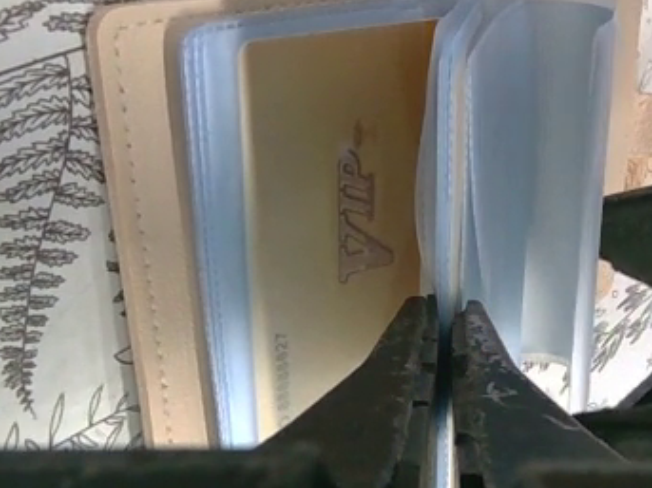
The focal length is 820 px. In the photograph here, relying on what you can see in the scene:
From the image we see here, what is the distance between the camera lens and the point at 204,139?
13.5 cm

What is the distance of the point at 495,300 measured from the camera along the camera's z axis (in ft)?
0.538

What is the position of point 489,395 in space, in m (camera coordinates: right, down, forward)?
(0.019, 0.018, 0.095)

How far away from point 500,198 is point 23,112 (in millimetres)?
84

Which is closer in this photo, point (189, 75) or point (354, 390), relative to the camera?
point (354, 390)

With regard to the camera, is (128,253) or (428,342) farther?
(128,253)

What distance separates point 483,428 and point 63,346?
3.21 inches

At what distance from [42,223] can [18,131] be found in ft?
0.049

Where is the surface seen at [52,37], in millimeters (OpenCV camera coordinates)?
(-39, -30, 123)

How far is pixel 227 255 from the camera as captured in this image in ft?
0.471

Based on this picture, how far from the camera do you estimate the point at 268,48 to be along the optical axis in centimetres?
13.8

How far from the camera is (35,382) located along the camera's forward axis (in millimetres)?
141

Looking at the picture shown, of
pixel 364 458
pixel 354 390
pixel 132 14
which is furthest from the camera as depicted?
pixel 132 14

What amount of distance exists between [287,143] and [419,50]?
3.6cm

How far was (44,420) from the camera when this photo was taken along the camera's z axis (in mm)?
144

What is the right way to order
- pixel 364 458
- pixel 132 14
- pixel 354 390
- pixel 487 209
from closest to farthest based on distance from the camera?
pixel 364 458 → pixel 354 390 → pixel 132 14 → pixel 487 209

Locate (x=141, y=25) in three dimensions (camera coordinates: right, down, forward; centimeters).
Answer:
(-2.7, -3.3, 12.8)

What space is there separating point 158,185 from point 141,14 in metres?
0.027

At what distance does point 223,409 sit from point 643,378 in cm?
25.2

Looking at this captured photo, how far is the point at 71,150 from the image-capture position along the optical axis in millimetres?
131

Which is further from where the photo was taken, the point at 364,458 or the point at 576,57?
the point at 576,57

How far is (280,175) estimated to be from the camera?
0.146 meters

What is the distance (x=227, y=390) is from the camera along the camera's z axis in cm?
15.2
